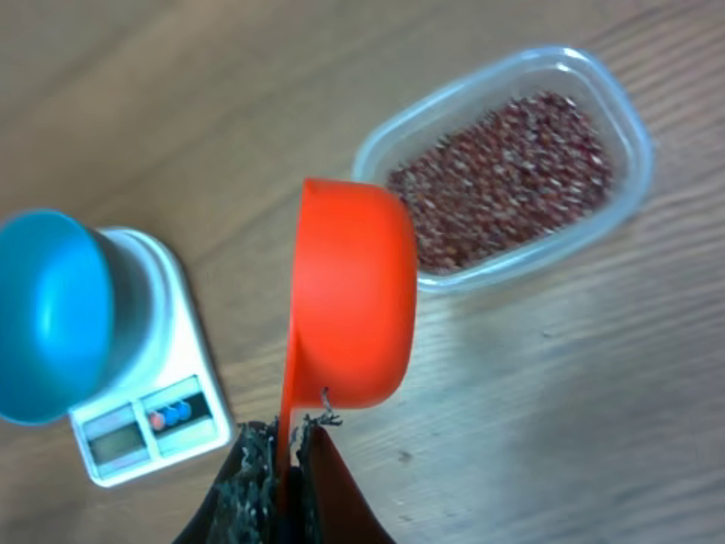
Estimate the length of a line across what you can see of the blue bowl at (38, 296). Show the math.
Physical size ≈ 16.8 cm
Edges: (37, 210), (37, 423)
Size in pixels = 423 - 210 = 213 px
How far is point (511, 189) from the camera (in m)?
0.307
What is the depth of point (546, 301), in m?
0.333
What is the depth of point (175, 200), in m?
0.469
